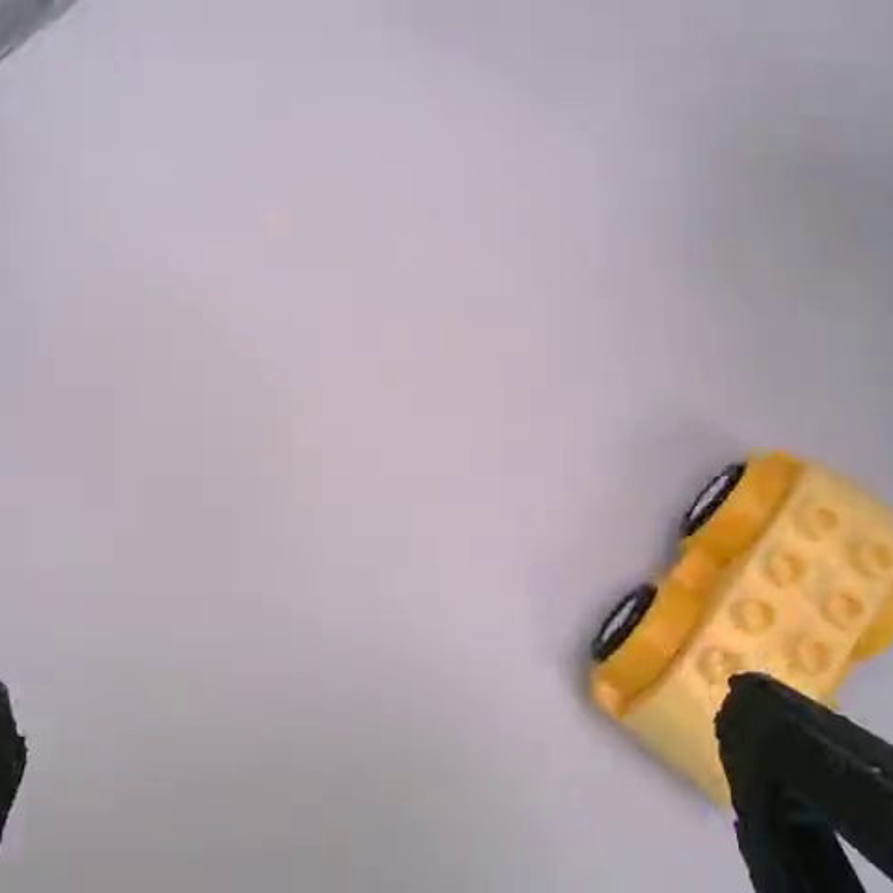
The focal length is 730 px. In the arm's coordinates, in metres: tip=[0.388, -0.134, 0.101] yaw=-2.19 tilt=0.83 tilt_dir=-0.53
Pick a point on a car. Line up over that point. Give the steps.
Car: pixel (799, 596)
Spot straight below the gripper: (412, 729)
Gap right in the image ≈ 0.102 m
Gap up in the image ≈ 0.031 m
Image right, in the arm's axes = (cos(yaw), sin(yaw)) = (cos(-2.19), sin(-2.19)) = (-0.580, -0.814)
Image up, in the arm's axes = (-sin(yaw), cos(yaw)) = (0.814, -0.580)
Move = gap right × image right + gap up × image up = 0.102 × (-0.580, -0.814) + 0.031 × (0.814, -0.580) = (-0.034, -0.101) m
Target = tip + move = (0.388, -0.134) + (-0.034, -0.101) = (0.354, -0.235) m
Length of the move = √((-0.034)² + (-0.101)²) = 0.107 m
Lined up before the move (within 0.02 m)? 0.107 ≥ 0.02, so no
